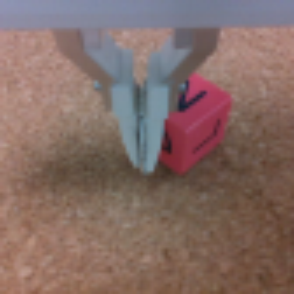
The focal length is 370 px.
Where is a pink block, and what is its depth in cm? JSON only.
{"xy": [190, 131], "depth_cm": 17.1}
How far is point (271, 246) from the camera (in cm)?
17.2
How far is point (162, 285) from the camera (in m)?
0.163
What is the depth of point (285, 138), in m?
0.208
